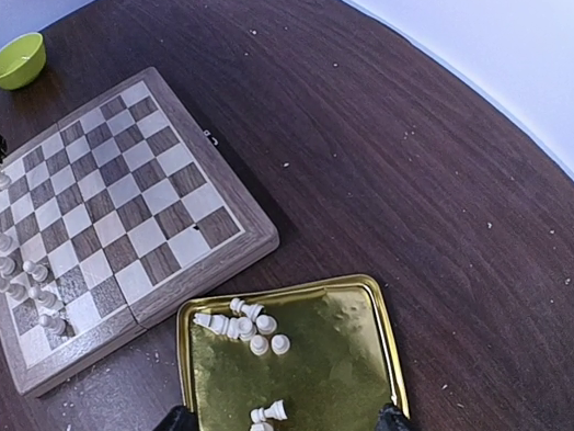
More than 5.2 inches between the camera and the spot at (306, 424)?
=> Yep.
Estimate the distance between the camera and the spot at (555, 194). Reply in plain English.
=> That's 14.6 inches.
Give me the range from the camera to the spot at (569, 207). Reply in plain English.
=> I'd estimate 14.2 inches.
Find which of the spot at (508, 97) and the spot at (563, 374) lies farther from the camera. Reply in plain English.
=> The spot at (508, 97), by depth.
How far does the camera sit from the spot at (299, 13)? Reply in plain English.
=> I'd estimate 20.9 inches.
